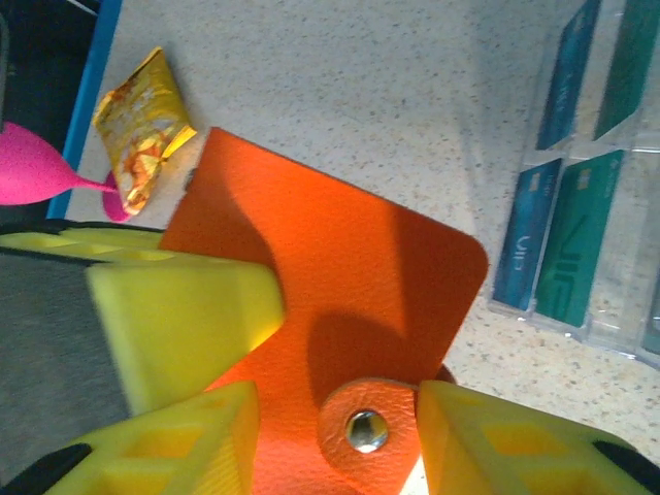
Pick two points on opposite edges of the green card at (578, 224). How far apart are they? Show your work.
Physical size ≈ 8.4 cm
Endpoints: (557, 319), (594, 158)
Size in the image = √((594 − 557)² + (319 − 158)²) = 165 px
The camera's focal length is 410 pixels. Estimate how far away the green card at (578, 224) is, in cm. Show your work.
Depth = focal length × physical size ÷ size in the image = 410 × 8.4 ÷ 165 = 20.9 cm
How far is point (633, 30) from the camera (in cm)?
20.4
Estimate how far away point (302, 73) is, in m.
0.366
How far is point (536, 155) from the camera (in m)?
0.255
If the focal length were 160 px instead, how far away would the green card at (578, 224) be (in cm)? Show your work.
Depth = focal length × physical size ÷ size in the image = 160 × 8.4 ÷ 165 = 8.1 cm
